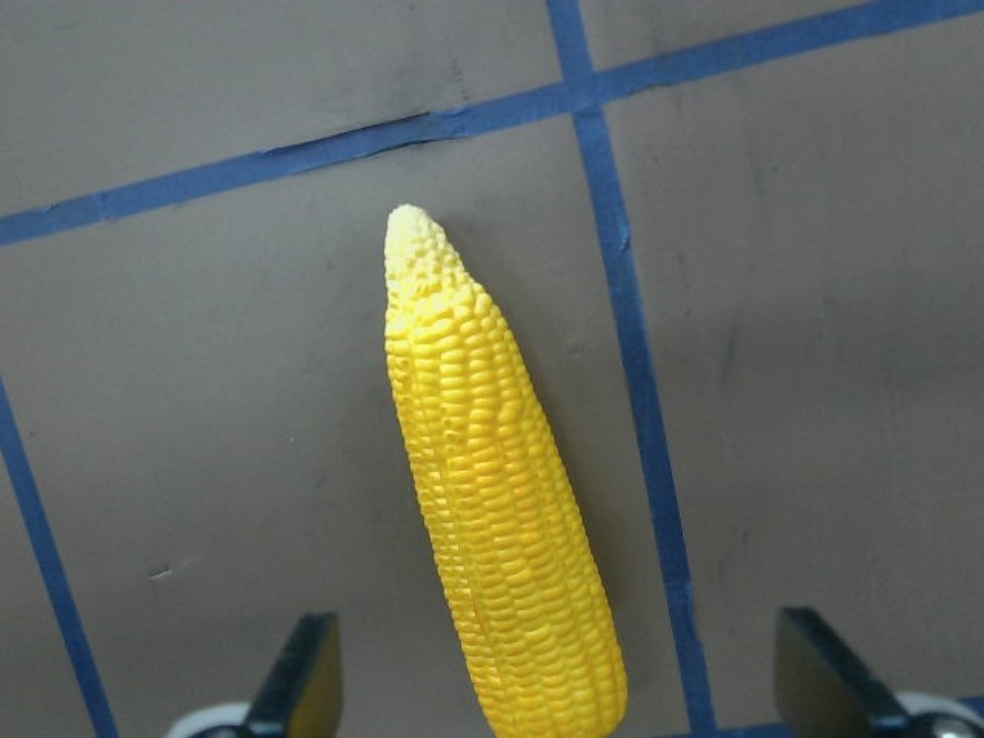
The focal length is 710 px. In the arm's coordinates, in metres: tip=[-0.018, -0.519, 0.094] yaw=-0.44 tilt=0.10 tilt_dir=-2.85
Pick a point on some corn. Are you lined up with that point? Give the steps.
Corn: pixel (525, 592)
Going straight down, the gripper lands at: (551, 528)
Error right in the picture: about -0.008 m
Error up in the picture: about -0.019 m
Picture right, in the arm's axes = (cos(yaw), sin(yaw)) = (cos(-0.44), sin(-0.44)) = (0.905, -0.426)
Picture up, in the arm's axes = (-sin(yaw), cos(yaw)) = (0.426, 0.905)
Move = error right * picture right + error up * picture up = -0.008 * (0.905, -0.426) + (-0.019) * (0.426, 0.905) = (-0.015, -0.014) m
Target = tip + move = (-0.018, -0.519) + (-0.015, -0.014) = (-0.033, -0.533) m
Length of the move = sqrt((-0.015)^2 + (-0.014)^2) = 0.021 m
Lined up (within 0.02 m)? 0.021 >= 0.02, so no
